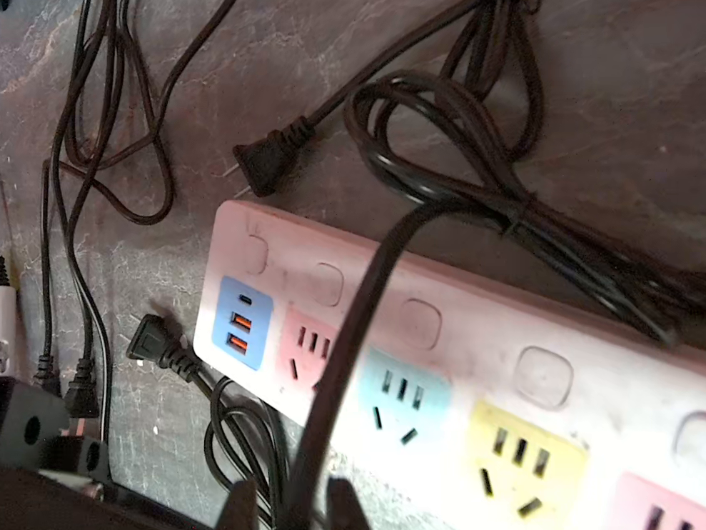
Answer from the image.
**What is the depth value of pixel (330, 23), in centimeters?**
23.0 cm.

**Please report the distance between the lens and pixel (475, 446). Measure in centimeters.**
17.1 cm.

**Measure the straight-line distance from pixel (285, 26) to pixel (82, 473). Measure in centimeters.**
21.0 cm.

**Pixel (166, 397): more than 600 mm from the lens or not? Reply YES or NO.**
NO.

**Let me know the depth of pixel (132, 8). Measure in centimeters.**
31.3 cm.

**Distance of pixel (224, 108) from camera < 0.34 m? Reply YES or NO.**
YES.

